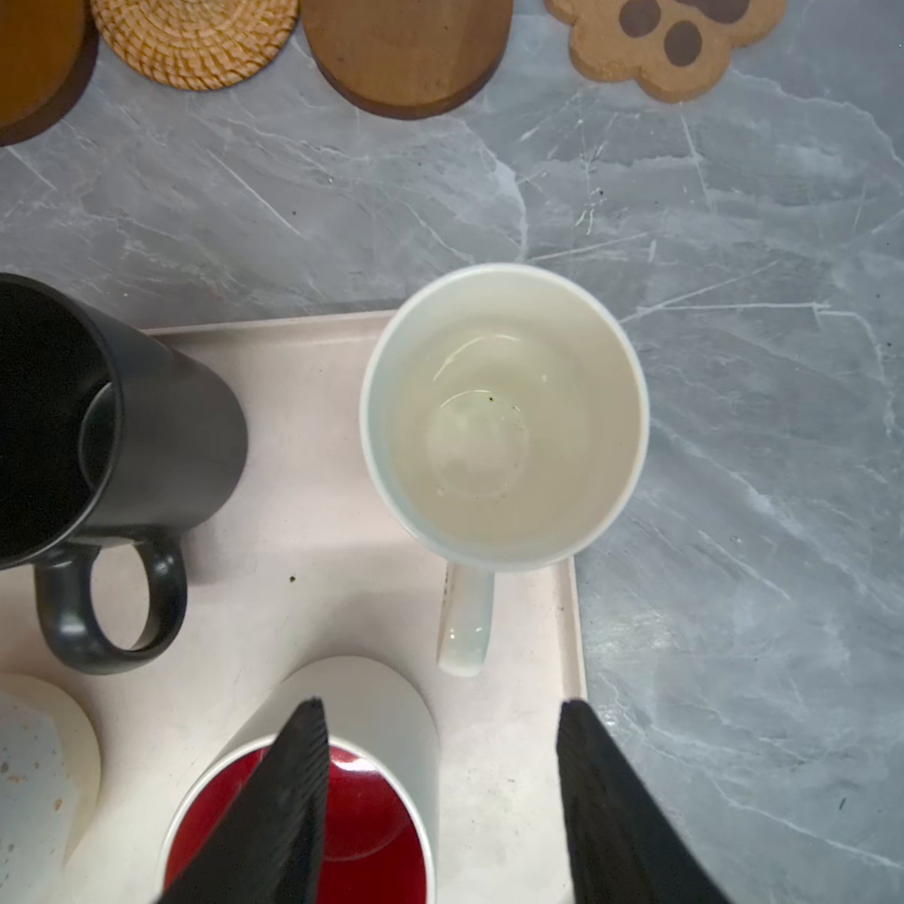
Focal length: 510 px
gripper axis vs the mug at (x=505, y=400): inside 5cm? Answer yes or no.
yes
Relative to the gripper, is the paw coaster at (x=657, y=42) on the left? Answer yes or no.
no
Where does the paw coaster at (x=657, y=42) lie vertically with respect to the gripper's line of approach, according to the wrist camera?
14.4cm up
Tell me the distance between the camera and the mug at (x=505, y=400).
24.6cm
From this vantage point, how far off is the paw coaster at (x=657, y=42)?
26.5cm
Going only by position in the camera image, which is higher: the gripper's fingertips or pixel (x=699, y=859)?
the gripper's fingertips
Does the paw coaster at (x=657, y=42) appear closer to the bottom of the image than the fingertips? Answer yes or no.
no
